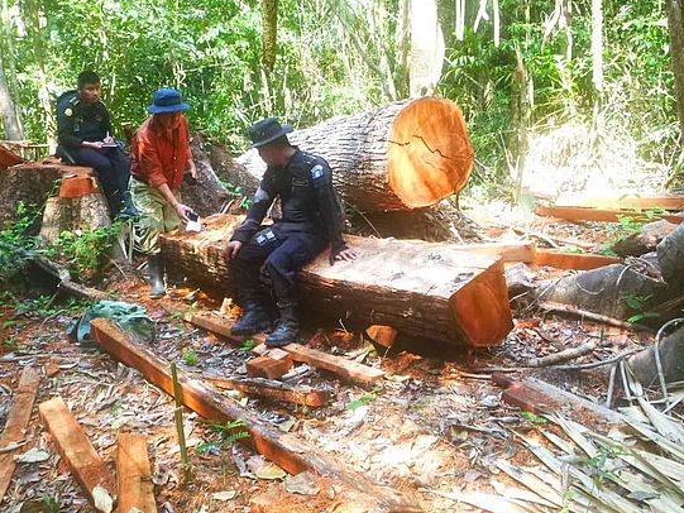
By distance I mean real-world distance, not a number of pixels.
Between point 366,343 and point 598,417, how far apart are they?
1.75 m

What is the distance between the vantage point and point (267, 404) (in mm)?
3412

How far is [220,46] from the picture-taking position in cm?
961

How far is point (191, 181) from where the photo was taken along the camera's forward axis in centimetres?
681

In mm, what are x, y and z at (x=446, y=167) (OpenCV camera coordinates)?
(1096, -932, 5724)

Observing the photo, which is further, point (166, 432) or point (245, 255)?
point (245, 255)

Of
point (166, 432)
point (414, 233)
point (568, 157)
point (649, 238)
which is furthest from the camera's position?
point (568, 157)

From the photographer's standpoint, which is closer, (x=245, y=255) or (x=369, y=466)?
(x=369, y=466)

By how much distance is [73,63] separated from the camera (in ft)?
30.2

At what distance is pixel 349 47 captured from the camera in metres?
11.3

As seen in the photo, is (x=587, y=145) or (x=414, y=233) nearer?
(x=414, y=233)

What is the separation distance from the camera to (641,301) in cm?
398

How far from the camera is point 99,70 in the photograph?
8.97m

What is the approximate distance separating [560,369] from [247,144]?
327 inches

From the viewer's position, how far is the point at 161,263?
5.67m

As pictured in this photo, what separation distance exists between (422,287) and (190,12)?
8.26 meters

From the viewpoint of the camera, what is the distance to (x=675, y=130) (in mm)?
8560

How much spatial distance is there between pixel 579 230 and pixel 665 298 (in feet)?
10.3

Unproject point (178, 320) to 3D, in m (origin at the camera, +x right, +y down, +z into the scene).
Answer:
(-1.46, 0.57, 4.93)

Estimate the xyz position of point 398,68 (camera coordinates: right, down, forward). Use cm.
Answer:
(103, -339, 986)

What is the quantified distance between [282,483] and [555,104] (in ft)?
31.3

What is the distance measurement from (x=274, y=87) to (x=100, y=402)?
9182mm

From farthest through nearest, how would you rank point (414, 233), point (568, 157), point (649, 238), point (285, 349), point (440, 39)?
point (568, 157) > point (440, 39) > point (414, 233) > point (649, 238) > point (285, 349)
